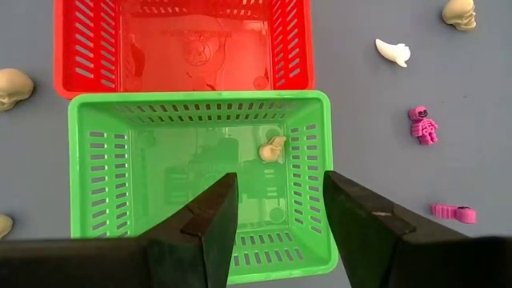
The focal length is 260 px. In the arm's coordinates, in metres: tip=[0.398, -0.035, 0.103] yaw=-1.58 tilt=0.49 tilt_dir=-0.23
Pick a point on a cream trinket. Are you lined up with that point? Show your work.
Cream trinket: pixel (272, 150)
Going straight down, the gripper lands at: (252, 182)
Gap right in the picture ~ 0.014 m
Gap up in the picture ~ 0.025 m
Picture right, in the arm's axes = (cos(yaw), sin(yaw)) = (cos(-1.58), sin(-1.58)) = (-0.009, -1.000)
Picture up, in the arm's axes = (-sin(yaw), cos(yaw)) = (1.000, -0.009)
Move = gap right * picture right + gap up * picture up = 0.014 * (-0.009, -1.000) + 0.025 * (1.000, -0.009) = (0.025, -0.014) m
Target = tip + move = (0.398, -0.035) + (0.025, -0.014) = (0.423, -0.049) m
Distance to move = sqrt(0.025**2 + (-0.014)**2) = 0.029 m
Lined up (within 0.02 m)? 0.029 >= 0.02, so no
